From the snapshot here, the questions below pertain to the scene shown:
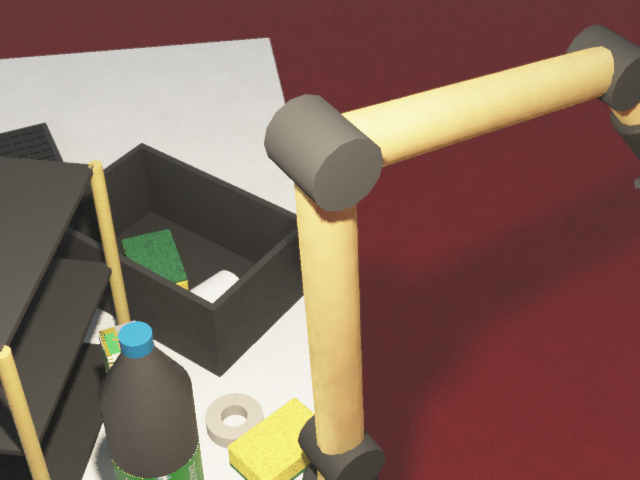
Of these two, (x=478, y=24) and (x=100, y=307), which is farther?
(x=478, y=24)

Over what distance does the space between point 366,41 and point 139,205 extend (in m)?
1.941

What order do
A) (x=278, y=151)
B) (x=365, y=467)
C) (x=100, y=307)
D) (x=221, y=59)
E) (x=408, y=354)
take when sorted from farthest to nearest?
1. (x=408, y=354)
2. (x=221, y=59)
3. (x=100, y=307)
4. (x=365, y=467)
5. (x=278, y=151)

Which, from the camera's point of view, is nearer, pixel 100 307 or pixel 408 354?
pixel 100 307

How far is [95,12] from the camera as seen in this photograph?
339.0 centimetres

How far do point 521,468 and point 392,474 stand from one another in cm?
26.2

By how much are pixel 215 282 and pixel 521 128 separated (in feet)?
5.910

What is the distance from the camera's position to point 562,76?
934 millimetres

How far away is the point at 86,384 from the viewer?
1225 millimetres

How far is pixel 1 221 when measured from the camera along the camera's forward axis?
1004 millimetres

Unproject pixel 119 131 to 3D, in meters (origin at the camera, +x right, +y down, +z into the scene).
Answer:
(-0.333, -0.180, 1.640)

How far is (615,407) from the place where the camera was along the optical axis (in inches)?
83.19

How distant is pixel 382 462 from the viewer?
1.041m

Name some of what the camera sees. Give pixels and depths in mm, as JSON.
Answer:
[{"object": "sponge", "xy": [272, 446], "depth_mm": 1121}]

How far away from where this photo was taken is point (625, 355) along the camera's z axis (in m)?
2.224

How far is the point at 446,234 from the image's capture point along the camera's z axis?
253.1 cm

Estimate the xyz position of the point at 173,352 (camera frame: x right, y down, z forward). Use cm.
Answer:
(-18.9, 14.5, 127.4)

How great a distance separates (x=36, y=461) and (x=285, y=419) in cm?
30.0
